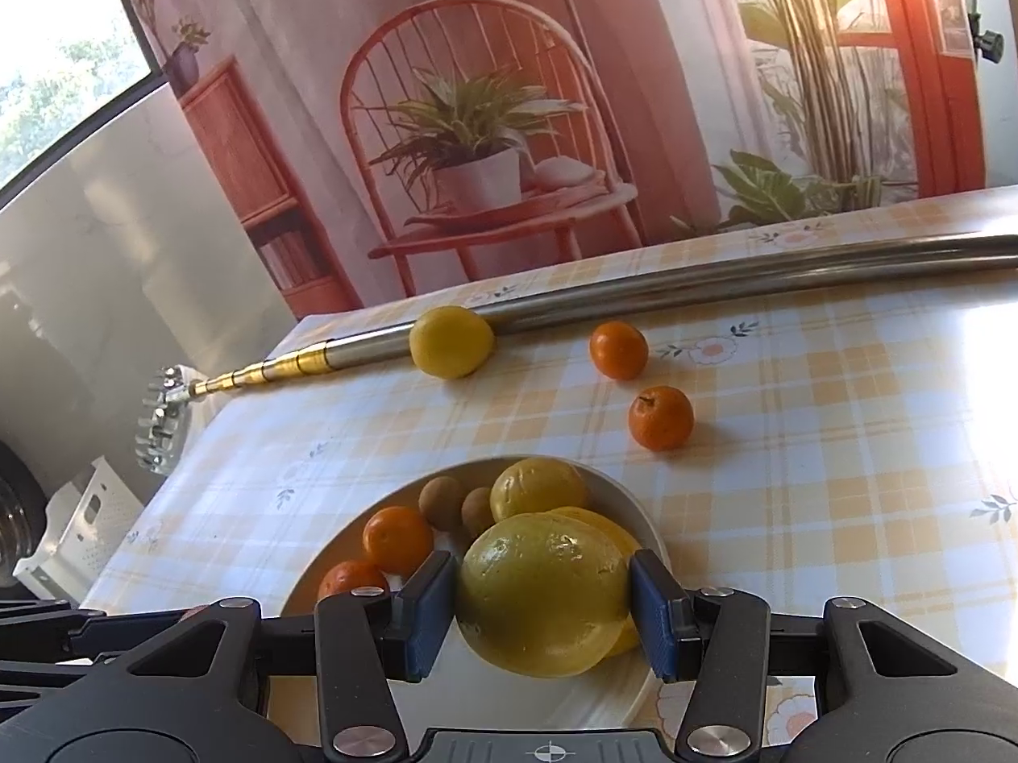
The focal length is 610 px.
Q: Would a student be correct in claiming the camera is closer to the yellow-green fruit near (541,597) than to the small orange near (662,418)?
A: Yes
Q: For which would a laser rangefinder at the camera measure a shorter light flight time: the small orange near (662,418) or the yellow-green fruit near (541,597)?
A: The yellow-green fruit
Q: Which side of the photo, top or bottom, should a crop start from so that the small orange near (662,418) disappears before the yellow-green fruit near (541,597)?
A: Top
